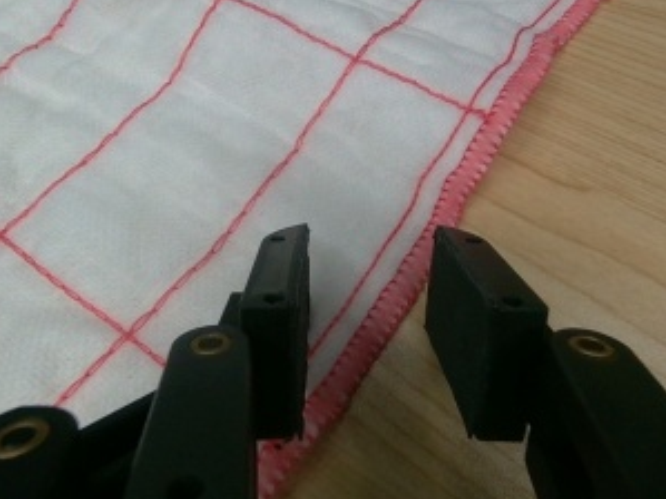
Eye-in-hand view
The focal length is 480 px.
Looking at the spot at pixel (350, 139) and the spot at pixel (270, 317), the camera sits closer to the spot at pixel (270, 317).
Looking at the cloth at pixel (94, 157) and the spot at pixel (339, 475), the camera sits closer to the spot at pixel (339, 475).
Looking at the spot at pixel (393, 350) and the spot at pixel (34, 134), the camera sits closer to the spot at pixel (393, 350).
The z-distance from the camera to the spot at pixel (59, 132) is 13.8 cm.
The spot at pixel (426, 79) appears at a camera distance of 14.6 cm.
